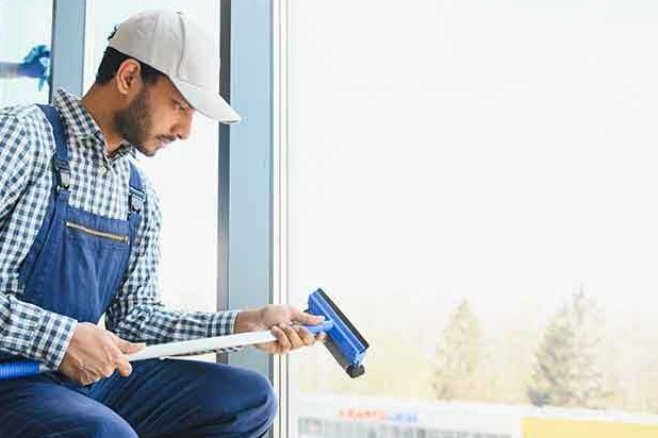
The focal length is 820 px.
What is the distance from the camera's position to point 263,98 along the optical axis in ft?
5.85

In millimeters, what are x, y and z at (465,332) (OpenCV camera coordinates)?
(226, 189, 1374)

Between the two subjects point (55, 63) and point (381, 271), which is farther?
point (55, 63)

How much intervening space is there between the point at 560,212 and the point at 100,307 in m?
0.78

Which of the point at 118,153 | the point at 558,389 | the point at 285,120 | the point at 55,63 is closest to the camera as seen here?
the point at 558,389

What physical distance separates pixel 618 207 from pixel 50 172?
34.1 inches

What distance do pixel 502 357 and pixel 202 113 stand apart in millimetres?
627

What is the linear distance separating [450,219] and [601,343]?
35cm

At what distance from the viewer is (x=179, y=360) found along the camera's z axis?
4.80 ft

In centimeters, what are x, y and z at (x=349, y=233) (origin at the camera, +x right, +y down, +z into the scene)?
(4, 3, 168)

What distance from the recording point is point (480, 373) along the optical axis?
133 centimetres

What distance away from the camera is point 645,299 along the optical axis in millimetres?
1130

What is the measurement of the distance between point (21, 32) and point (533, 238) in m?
3.08

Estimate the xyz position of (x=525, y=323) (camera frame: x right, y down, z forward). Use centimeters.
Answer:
(30, 16, 128)

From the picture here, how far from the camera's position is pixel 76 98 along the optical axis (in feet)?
4.67

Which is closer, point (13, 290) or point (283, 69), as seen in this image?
point (13, 290)

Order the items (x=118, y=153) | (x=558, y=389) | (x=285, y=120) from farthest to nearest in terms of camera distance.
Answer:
1. (x=285, y=120)
2. (x=118, y=153)
3. (x=558, y=389)

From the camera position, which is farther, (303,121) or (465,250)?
(303,121)

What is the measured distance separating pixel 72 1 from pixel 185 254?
1.14m

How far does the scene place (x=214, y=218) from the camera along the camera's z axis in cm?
195

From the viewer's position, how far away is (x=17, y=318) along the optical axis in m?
1.14

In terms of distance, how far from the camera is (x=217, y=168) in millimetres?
1747

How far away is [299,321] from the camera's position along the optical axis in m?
1.37
